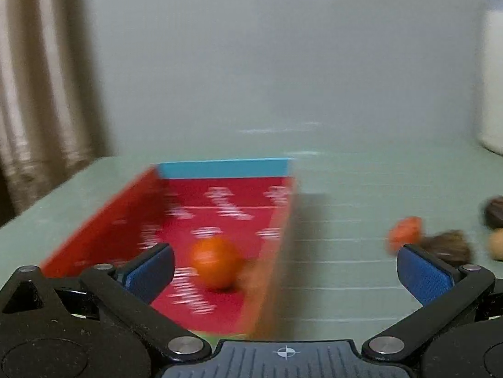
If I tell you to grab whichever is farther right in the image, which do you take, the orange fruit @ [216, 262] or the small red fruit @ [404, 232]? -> The small red fruit
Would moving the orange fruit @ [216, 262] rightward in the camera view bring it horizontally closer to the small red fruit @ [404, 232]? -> Yes
